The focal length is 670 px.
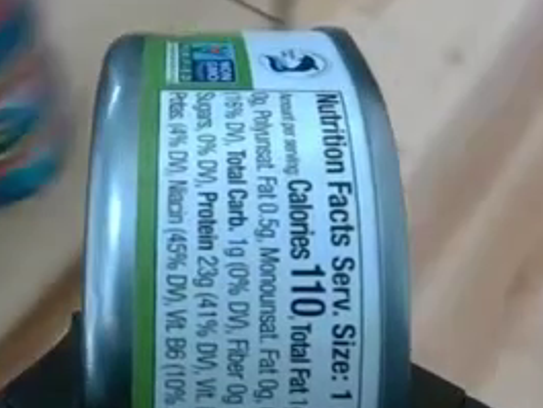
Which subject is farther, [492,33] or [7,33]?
[492,33]

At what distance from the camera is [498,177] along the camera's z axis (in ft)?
1.232

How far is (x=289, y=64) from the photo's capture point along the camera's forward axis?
9.2 cm

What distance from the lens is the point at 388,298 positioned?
0.076 metres

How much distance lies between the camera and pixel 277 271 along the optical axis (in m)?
0.073

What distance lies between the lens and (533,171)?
37.8 cm

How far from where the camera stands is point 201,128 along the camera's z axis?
0.081 meters

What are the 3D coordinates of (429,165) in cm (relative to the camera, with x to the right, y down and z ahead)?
(8.1, -2.0, 37.7)

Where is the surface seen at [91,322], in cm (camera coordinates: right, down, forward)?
(-2.0, 1.3, 7.2)

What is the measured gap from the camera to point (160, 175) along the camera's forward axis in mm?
77

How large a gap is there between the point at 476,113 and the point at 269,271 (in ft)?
1.132

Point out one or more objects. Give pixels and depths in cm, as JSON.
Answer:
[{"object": "green-labelled tin", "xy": [240, 308], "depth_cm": 7.1}]

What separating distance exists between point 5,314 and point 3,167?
2.61 inches

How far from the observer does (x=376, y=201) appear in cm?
8.0

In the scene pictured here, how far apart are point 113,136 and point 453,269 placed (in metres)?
0.291

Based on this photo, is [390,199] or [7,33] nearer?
[390,199]

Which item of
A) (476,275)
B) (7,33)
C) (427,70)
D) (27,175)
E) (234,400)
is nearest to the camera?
(234,400)
